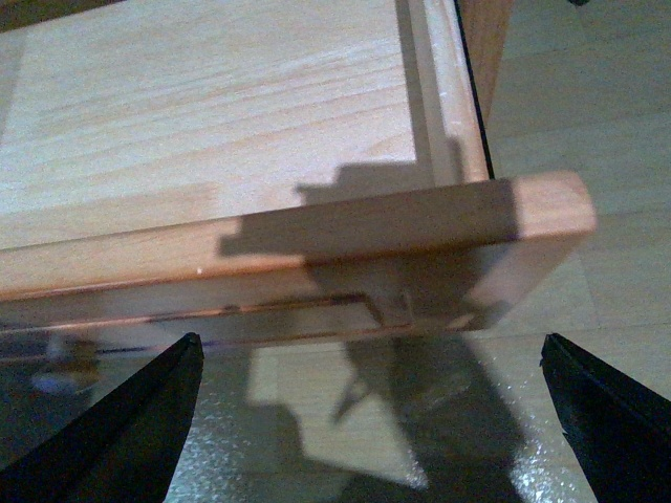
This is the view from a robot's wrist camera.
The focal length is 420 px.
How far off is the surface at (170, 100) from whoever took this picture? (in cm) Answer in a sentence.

In camera coordinates, the surface at (170, 100) has a depth of 25.0 centimetres.

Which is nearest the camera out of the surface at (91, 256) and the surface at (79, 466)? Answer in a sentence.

Checking the surface at (91, 256) against the surface at (79, 466), the one with less depth is the surface at (79, 466).

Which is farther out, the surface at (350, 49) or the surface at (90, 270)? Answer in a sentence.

Checking the surface at (350, 49) against the surface at (90, 270), the farther from the camera turns out to be the surface at (350, 49).

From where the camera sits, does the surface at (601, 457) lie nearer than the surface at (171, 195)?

yes

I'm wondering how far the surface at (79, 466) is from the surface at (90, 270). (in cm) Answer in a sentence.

Measured in 3D, the distance from the surface at (90, 270) to the surface at (79, 466) is 6.2 centimetres.

